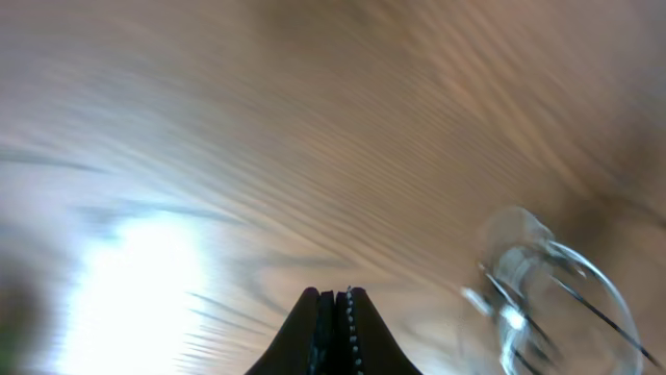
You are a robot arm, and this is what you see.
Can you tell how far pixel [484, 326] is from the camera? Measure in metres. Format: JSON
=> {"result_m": 0.43}
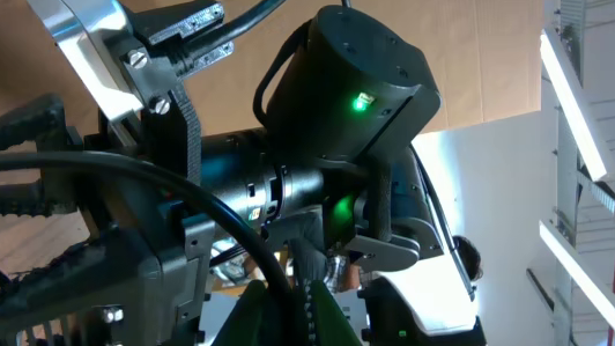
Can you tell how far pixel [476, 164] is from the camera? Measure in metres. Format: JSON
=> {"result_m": 3.76}
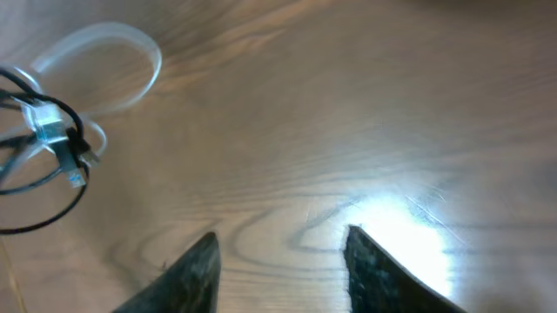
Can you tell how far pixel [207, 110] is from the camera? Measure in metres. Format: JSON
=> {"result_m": 0.35}
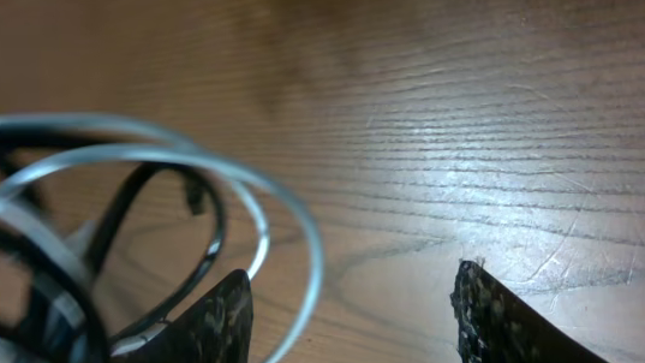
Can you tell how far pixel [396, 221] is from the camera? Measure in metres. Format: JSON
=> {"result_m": 0.21}
